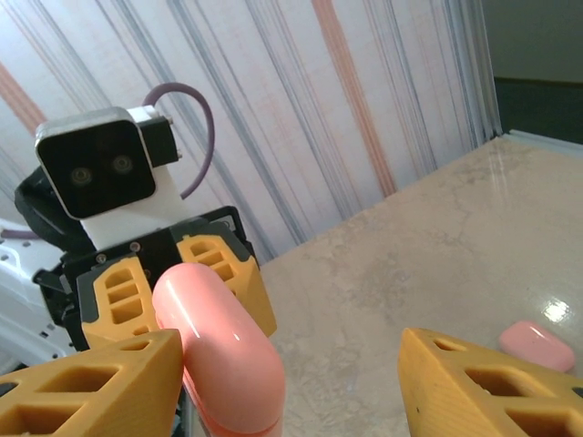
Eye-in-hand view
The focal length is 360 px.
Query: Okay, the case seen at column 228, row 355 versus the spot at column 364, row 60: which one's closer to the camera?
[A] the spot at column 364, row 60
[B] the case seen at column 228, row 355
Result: [B] the case seen at column 228, row 355
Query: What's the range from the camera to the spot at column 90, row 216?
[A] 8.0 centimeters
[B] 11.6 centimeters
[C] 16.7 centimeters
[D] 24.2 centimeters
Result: [C] 16.7 centimeters
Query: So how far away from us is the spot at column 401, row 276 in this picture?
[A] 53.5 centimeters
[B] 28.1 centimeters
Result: [A] 53.5 centimeters
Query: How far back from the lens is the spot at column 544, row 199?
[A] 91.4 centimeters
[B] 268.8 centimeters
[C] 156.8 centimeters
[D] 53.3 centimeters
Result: [D] 53.3 centimeters
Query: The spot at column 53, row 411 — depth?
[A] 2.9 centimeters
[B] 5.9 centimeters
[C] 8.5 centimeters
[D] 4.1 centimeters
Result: [B] 5.9 centimeters
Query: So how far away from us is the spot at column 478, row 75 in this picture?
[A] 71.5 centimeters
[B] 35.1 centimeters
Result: [A] 71.5 centimeters
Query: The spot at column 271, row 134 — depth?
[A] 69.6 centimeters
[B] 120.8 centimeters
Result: [A] 69.6 centimeters
